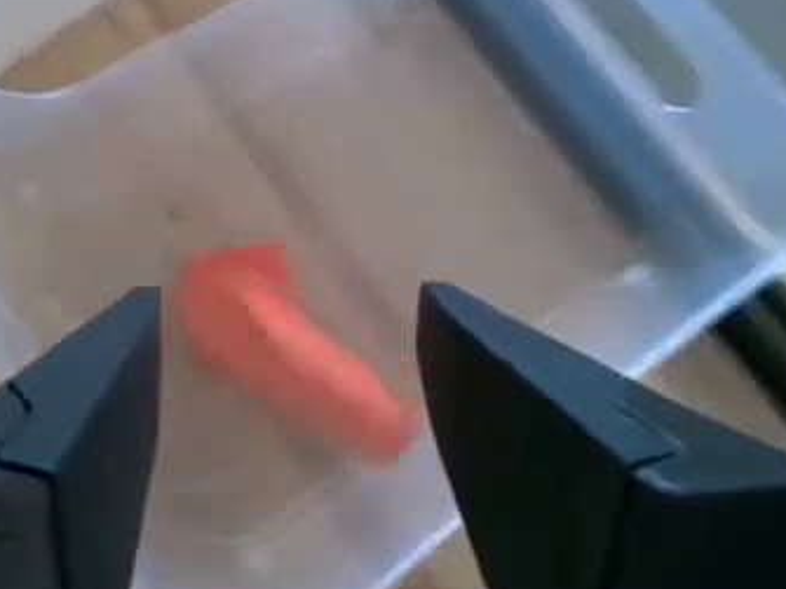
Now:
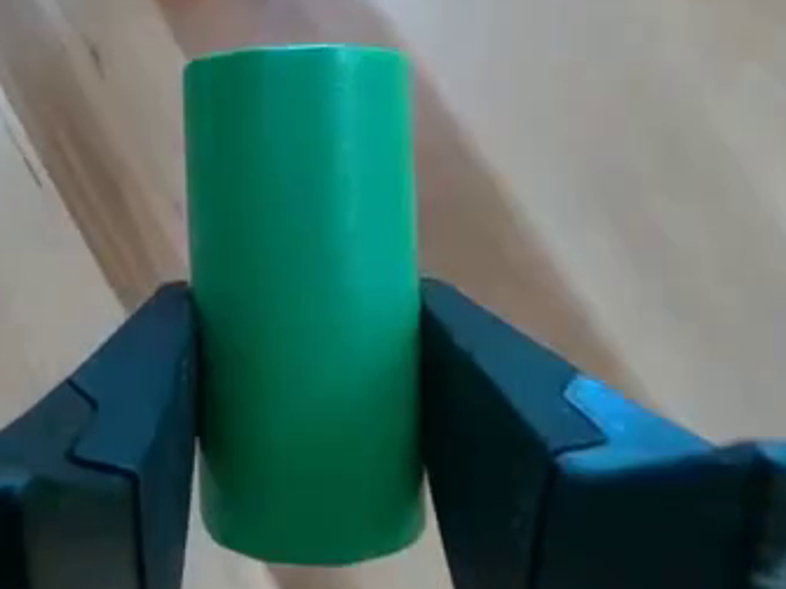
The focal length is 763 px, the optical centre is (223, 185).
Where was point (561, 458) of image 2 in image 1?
on the gripper
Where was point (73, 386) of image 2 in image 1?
on the gripper
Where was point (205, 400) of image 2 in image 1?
moved
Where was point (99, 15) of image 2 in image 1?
out of view
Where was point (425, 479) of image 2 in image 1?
on the gripper
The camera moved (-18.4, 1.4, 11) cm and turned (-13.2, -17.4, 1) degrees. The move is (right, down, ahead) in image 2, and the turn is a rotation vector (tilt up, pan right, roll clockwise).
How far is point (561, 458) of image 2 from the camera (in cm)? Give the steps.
Match in image 1: it moves with the camera, so can't triangulate
Depth ≈ 6.1 cm
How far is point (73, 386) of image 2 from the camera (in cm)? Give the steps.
Match in image 1: it moves with the camera, so can't triangulate
Depth ≈ 7.4 cm
